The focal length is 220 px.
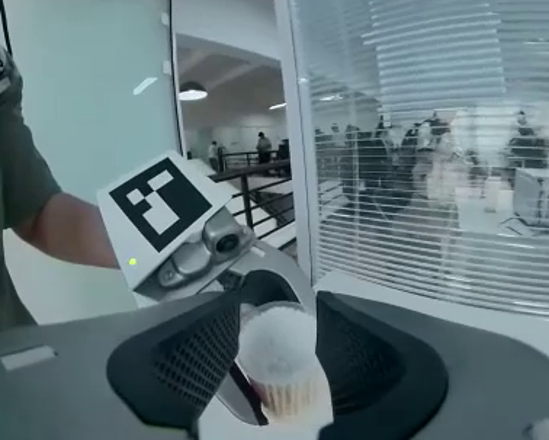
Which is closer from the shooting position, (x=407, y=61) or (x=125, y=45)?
(x=407, y=61)

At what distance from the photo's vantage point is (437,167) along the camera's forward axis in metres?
0.445

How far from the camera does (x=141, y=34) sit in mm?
877

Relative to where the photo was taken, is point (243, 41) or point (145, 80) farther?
point (243, 41)

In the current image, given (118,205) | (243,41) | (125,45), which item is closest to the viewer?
(118,205)

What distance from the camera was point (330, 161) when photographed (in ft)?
2.058

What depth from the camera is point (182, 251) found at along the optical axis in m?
0.146

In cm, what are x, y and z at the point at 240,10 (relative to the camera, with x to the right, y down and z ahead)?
(-30.9, -178.6, 137.4)

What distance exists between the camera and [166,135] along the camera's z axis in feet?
3.820

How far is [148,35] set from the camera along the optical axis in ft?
2.981

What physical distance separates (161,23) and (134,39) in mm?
218

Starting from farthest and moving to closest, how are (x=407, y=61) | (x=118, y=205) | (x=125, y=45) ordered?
1. (x=125, y=45)
2. (x=407, y=61)
3. (x=118, y=205)

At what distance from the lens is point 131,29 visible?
830 millimetres

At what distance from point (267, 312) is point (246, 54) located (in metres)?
2.253

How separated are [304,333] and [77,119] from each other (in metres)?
1.330

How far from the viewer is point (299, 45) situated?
537 mm

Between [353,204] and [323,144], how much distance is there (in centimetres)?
20.1

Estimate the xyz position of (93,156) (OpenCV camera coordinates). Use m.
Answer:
(-0.938, -0.298, 0.914)

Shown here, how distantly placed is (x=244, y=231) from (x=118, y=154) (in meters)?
1.216

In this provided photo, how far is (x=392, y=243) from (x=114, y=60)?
1531mm

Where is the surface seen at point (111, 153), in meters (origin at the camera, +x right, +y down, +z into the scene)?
(-0.874, -0.328, 0.975)

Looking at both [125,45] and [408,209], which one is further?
[125,45]

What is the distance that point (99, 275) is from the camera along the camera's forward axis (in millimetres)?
991
